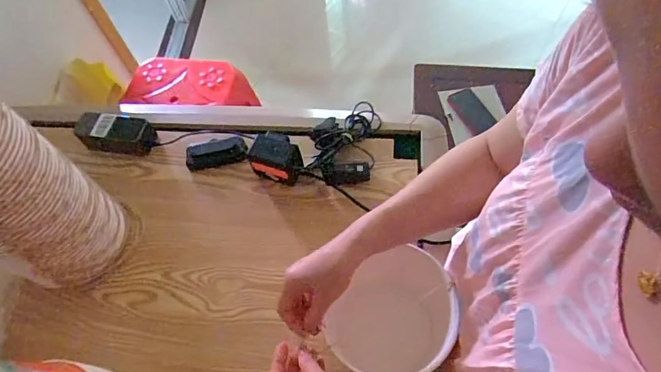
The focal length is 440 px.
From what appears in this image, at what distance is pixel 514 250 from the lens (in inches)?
14.33

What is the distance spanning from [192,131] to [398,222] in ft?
1.610

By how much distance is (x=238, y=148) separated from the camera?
2.584 ft

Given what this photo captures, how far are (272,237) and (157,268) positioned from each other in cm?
18.8

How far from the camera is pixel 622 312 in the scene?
256 millimetres

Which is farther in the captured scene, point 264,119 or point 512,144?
point 264,119

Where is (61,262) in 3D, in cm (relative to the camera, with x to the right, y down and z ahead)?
(-37.9, 10.9, 61.9)

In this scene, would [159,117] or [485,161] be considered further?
[159,117]

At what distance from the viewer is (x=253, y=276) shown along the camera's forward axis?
68.6 centimetres

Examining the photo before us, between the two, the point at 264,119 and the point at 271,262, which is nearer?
the point at 271,262

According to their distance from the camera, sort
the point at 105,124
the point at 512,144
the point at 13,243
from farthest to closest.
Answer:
the point at 105,124
the point at 13,243
the point at 512,144

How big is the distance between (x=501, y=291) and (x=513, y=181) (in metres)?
0.096

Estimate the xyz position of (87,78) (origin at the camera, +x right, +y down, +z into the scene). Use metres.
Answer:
(-0.677, -0.300, 1.222)

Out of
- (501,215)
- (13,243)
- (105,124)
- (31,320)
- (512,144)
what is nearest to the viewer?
(501,215)

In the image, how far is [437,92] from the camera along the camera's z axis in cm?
128.4

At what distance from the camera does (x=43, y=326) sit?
644mm

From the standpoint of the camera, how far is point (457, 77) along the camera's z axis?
1294 millimetres

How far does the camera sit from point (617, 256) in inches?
10.52

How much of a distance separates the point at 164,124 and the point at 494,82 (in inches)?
36.89

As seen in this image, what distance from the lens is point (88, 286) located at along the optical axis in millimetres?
686

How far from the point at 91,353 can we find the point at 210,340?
0.549 feet

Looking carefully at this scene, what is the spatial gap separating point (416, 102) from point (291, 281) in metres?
0.916

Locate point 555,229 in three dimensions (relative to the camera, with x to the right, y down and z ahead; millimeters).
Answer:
(166, 32, 325)
